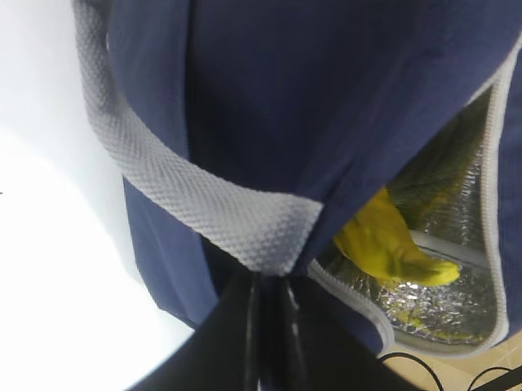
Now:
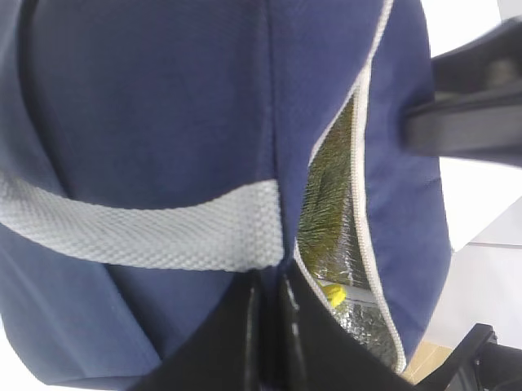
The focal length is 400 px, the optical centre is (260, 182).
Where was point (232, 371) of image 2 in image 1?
on the gripper
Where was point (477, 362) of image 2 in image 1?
out of view
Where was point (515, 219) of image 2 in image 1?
out of view
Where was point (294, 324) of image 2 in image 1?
on the gripper
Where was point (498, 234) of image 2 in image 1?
out of view
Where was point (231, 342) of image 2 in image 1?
on the gripper
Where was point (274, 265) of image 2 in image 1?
moved
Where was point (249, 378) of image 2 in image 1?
on the gripper
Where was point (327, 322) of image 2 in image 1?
on the gripper
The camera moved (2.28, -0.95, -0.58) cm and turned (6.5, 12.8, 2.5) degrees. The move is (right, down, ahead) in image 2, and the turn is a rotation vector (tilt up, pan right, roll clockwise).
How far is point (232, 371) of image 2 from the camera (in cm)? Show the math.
Same point in image 1: it moves with the camera, so can't triangulate
Depth by eye: about 6.5 cm
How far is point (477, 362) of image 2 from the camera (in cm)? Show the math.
Same point in image 1: out of view, so can't triangulate
Depth by eye: about 61.2 cm
